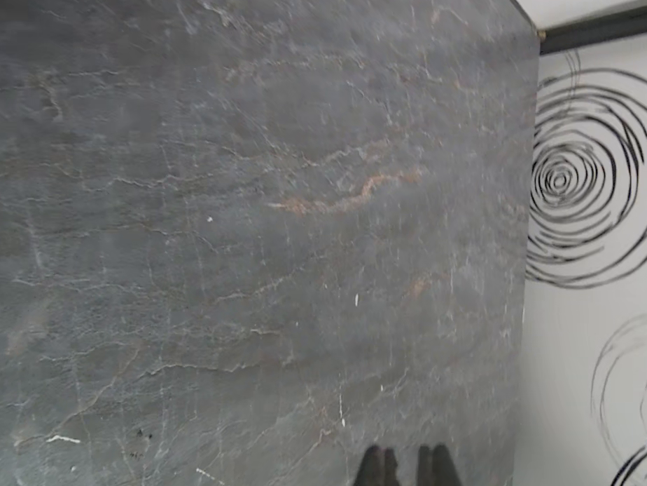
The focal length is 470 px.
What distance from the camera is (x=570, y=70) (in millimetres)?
672

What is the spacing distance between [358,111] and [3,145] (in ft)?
0.775

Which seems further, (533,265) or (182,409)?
(533,265)

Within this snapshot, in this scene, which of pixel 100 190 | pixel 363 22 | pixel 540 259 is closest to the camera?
pixel 100 190

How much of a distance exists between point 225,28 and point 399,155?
188 mm

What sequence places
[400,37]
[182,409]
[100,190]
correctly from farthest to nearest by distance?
[400,37], [182,409], [100,190]

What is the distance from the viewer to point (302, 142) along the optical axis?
35.1 centimetres

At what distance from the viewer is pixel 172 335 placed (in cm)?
29.4

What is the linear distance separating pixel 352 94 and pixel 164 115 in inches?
6.18

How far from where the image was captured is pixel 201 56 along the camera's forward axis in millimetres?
295

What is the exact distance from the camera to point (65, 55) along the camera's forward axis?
249 millimetres

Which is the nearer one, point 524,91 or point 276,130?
point 276,130

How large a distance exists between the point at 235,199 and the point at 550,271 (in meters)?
0.528

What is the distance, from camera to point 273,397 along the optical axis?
13.50 inches

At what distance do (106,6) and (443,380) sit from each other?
1.358 ft

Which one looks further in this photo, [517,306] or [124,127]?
[517,306]

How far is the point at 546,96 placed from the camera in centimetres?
69.7

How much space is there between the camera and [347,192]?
1.257ft

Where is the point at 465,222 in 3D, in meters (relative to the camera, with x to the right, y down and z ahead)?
(0.162, -0.022, 0.511)

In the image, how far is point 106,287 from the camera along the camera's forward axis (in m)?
0.269

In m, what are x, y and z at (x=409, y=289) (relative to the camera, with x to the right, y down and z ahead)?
(0.084, 0.041, 0.444)

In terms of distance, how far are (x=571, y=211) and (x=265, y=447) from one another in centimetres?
53.7

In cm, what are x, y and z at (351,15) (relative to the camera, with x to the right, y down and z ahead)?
(2.4, -17.7, 37.8)
